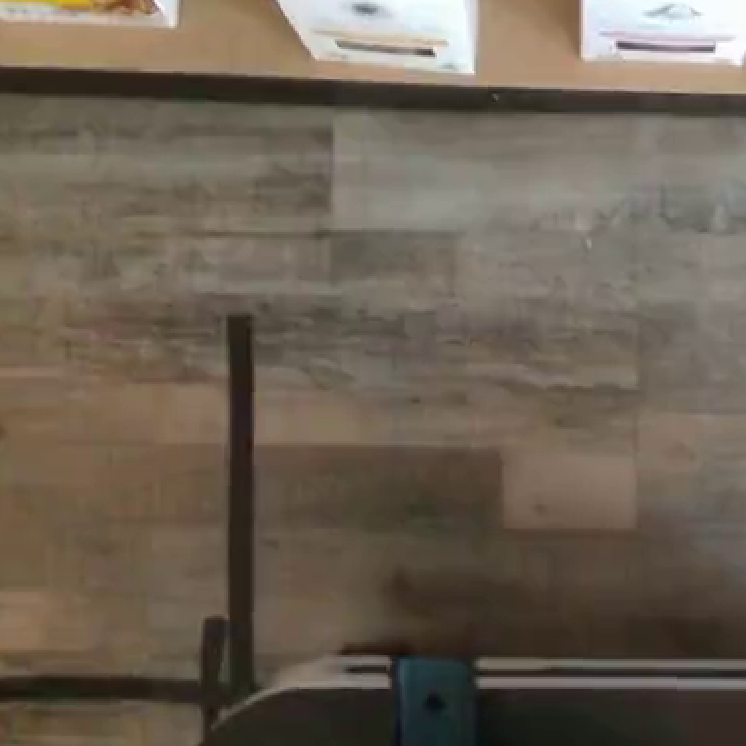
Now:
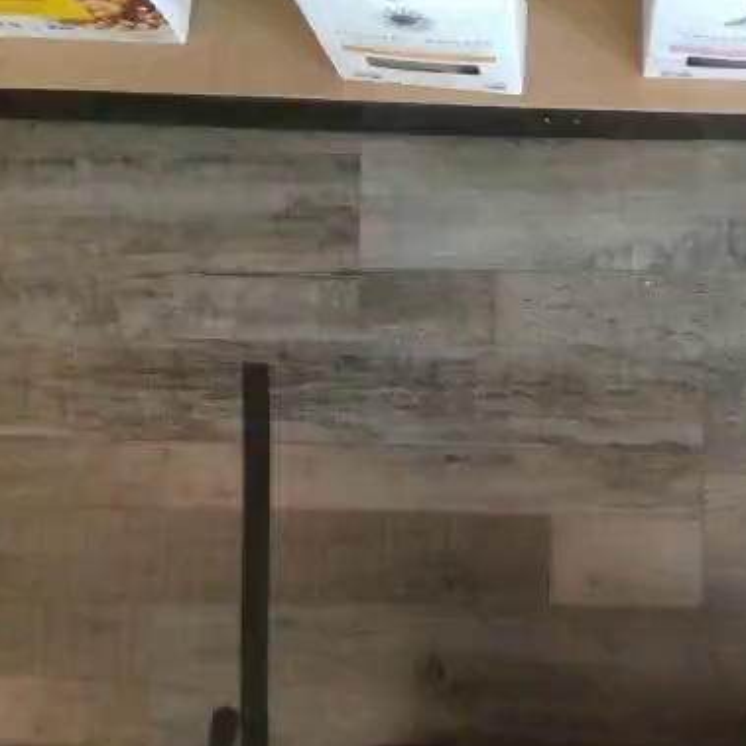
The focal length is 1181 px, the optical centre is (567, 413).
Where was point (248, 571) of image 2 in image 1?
[235, 498]
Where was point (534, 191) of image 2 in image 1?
[488, 161]
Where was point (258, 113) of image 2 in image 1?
[241, 90]
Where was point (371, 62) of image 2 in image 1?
[338, 44]
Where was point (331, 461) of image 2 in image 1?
[308, 401]
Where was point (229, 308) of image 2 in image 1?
[217, 265]
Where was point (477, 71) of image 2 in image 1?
[431, 54]
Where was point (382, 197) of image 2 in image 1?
[352, 165]
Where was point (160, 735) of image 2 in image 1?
[157, 642]
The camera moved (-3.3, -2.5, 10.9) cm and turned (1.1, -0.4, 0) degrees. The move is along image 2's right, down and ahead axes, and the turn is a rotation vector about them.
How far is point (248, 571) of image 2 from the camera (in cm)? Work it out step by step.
In image 1: (235, 498)
Lens distortion: small
With the camera's turn undone = (235, 498) rotated by (-1.1, 0.4, 0) degrees = (243, 521)
Disparity in y = 521 - 571 = -50 px
Pixels from centre = 521 - 413 = 108 px
Depth = (focal length * move down - pixels from centre * move ahead) / disparity = (1181 * (-2.5) - 108 * 10.9) / (-50) = (-2952.5 - 1177.2) / (-50) = -4129.7 / (-50) = 82.6 cm
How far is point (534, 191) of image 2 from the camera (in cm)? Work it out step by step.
In image 1: (488, 161)
Lens distortion: small
With the camera's turn undone = (488, 161) rotated by (-1.1, 0.4, 0) degrees = (497, 185)
Disparity in x = 497 - 534 = -37 px
Pixels from centre = 497 - 567 = -70 px
Depth = (focal length * move right - pixels from centre * move ahead) / disparity = (1181 * (-3.3) - (-70) * 10.9) / (-37) = (-3897.3 - (-763)) / (-37) = -3134.3 / (-37) = 84.7 cm
